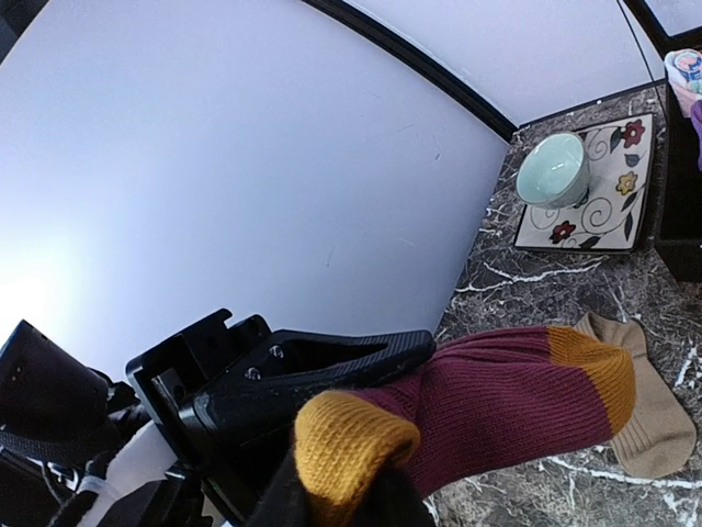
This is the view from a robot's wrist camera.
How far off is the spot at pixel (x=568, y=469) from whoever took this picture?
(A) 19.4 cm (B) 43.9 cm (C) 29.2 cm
C

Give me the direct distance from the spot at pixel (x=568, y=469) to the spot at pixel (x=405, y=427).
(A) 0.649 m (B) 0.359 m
B

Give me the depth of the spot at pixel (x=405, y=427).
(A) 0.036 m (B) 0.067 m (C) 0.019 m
B

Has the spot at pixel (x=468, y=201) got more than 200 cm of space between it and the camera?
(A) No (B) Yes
A

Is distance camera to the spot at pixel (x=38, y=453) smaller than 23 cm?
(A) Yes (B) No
A

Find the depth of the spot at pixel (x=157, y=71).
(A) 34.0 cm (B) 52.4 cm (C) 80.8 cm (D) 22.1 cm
B

